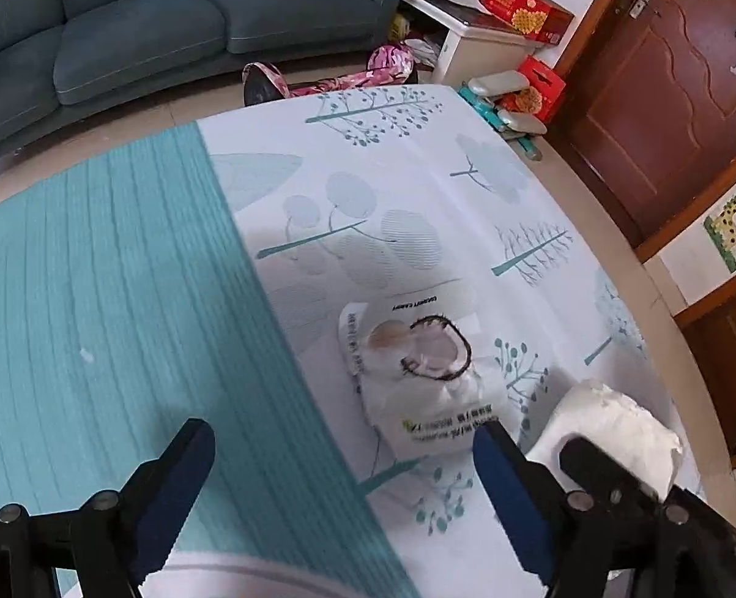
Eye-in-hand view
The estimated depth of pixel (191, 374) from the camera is 0.16 metres.
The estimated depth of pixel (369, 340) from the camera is 0.19 metres.
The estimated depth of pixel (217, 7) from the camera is 1.02 metres.
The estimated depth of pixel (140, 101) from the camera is 1.18 metres.
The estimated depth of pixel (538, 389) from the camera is 0.20 metres.
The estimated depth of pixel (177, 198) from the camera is 0.20 metres.
